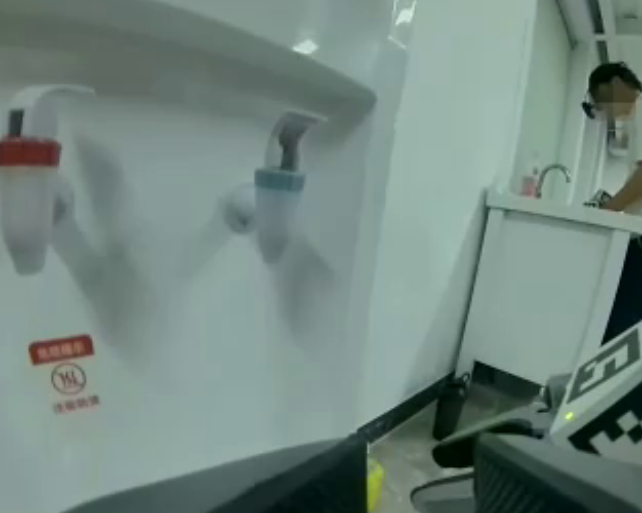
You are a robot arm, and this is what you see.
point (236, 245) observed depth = 20.6 cm
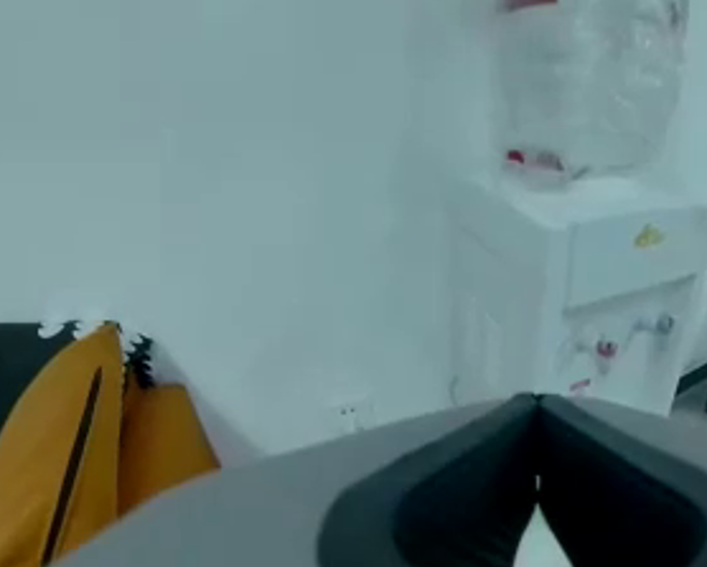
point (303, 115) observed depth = 53.4 cm
